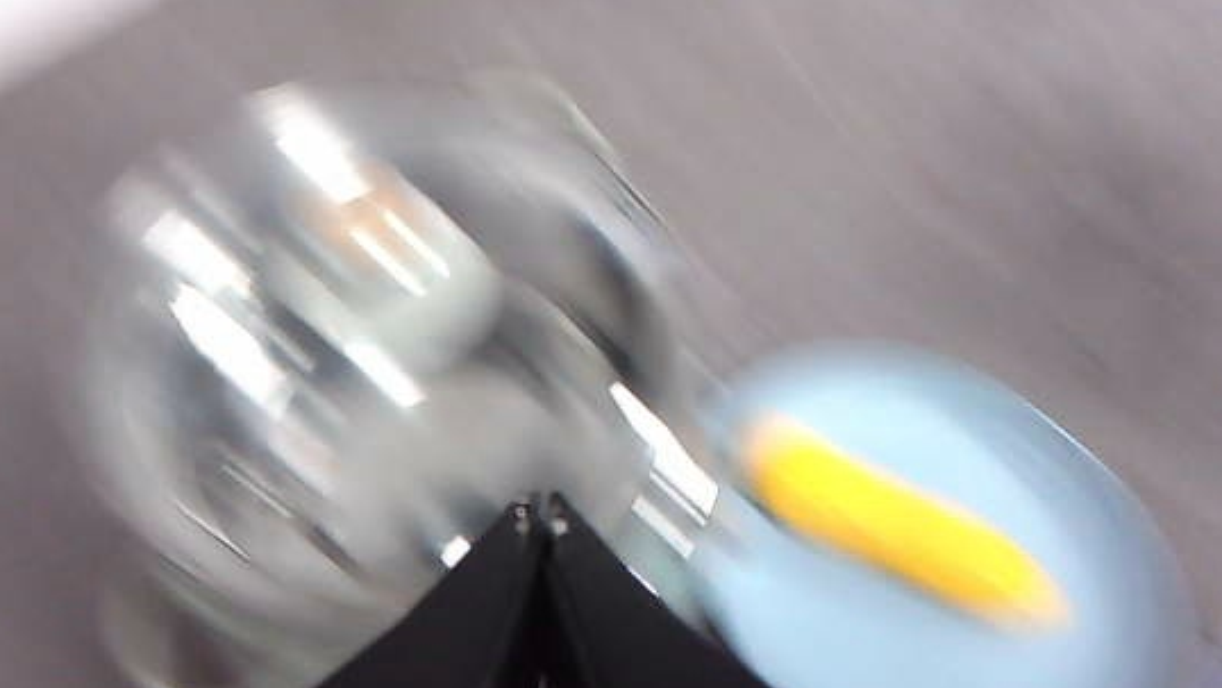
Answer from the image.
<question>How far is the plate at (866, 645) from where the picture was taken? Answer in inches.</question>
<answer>about 17.8in</answer>
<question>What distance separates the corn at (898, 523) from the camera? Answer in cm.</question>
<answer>about 46.3cm</answer>
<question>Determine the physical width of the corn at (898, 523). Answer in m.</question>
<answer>about 0.043m</answer>
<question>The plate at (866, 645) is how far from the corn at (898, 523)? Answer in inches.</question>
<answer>about 2.2in</answer>
